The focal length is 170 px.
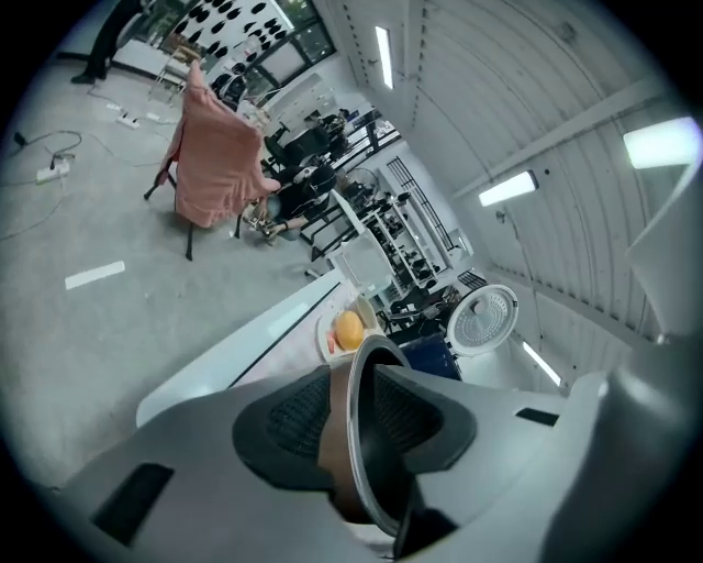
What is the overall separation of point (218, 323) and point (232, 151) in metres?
0.83

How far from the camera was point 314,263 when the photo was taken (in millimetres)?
2091

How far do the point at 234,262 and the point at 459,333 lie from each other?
134.3 cm

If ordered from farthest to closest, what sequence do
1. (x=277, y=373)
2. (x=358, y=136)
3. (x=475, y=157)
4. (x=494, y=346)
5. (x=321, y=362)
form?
1. (x=358, y=136)
2. (x=475, y=157)
3. (x=494, y=346)
4. (x=321, y=362)
5. (x=277, y=373)

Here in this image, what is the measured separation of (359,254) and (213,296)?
1160mm

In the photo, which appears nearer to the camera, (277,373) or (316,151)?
(277,373)

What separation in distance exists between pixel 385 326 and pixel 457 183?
3.18 metres

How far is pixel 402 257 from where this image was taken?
333.7cm

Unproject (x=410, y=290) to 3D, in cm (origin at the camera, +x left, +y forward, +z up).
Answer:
(-117.5, 314.8, -10.2)

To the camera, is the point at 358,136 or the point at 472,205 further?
the point at 358,136

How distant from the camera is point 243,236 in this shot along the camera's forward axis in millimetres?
1208

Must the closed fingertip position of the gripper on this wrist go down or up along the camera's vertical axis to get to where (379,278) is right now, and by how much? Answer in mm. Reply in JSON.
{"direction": "up", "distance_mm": 116}

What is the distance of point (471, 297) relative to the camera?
0.42 m

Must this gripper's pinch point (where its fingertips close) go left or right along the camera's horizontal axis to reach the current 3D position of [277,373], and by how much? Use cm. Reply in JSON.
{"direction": "left", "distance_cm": 11.4}

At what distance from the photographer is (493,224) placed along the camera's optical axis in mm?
2454

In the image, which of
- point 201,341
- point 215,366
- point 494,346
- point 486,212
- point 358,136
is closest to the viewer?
point 215,366

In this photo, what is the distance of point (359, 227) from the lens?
1891mm

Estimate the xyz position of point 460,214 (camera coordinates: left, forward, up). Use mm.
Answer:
(-2513, 3213, 1612)

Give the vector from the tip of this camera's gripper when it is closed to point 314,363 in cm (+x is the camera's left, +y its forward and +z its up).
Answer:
(7.4, 17.8, -9.0)

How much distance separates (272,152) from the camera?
180.2cm

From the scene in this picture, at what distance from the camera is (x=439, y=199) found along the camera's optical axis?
3.77m

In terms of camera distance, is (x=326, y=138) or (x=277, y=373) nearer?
(x=277, y=373)

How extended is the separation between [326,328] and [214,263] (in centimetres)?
99.0

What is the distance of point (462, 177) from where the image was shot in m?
2.38

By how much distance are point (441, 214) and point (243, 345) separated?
484.0 centimetres

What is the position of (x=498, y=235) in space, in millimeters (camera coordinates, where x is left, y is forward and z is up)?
(-2834, 2501, 958)

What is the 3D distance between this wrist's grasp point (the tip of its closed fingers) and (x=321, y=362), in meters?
0.22
